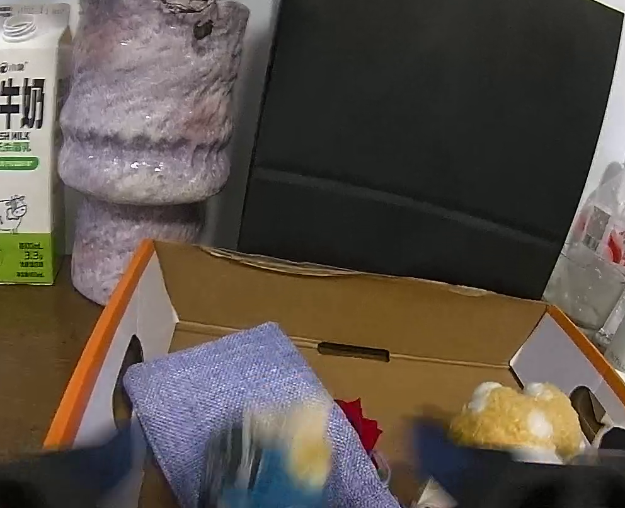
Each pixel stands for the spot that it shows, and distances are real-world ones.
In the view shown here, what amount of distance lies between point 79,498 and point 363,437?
193 millimetres

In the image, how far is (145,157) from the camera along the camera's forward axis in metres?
0.29

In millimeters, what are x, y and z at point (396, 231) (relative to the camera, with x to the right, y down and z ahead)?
(62, -17, 346)

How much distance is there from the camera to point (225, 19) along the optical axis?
288 millimetres

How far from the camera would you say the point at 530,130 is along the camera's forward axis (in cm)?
32.0

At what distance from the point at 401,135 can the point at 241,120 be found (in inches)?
5.59

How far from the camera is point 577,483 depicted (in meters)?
0.08

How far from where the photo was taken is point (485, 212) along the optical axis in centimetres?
34.4

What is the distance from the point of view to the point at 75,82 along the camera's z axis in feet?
0.92

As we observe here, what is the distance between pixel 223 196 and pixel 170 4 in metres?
0.17

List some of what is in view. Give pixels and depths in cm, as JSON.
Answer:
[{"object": "purple vase", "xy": [150, 135], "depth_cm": 28.4}, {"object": "black paper bag", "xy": [426, 135], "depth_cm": 32.4}, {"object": "open orange cardboard box", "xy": [332, 299], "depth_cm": 34.4}, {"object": "milk carton", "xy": [13, 149], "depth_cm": 30.2}, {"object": "purple cloth pouch", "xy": [244, 388], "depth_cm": 23.3}, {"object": "yellow plush toy", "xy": [515, 420], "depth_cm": 23.3}]

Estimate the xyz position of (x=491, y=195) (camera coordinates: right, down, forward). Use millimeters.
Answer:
(136, -47, 339)

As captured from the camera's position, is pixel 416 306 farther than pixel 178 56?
Yes

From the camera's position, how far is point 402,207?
1.118 ft

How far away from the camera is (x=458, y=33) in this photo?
30.1cm

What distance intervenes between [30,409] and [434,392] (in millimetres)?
282

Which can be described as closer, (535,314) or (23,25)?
(23,25)

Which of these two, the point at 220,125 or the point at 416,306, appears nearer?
the point at 220,125
